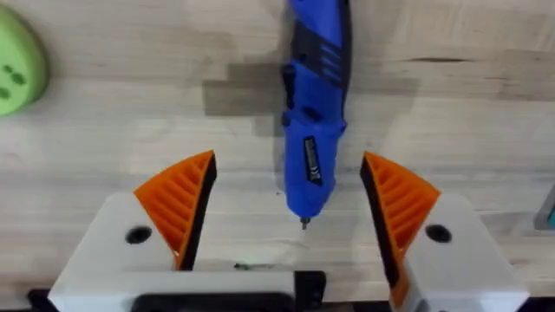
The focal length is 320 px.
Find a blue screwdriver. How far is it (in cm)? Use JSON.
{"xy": [316, 70], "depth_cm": 22.9}
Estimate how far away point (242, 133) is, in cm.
29.5
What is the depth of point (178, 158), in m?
0.304
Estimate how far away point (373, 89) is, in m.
0.282
